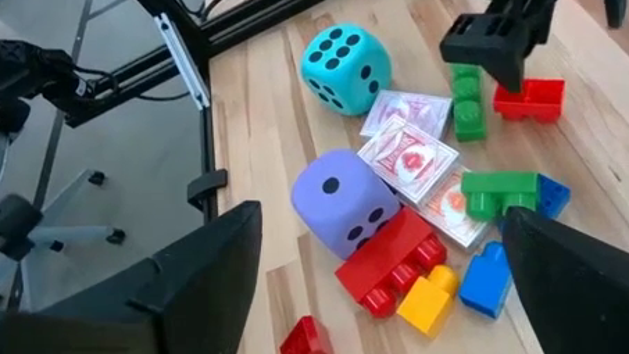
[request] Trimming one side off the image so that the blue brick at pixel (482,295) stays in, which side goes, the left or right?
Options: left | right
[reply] left
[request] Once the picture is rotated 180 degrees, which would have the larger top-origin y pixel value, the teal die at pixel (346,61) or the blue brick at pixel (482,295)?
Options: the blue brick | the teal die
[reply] the teal die
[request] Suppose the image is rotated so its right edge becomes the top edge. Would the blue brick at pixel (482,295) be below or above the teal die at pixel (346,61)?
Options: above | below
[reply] above
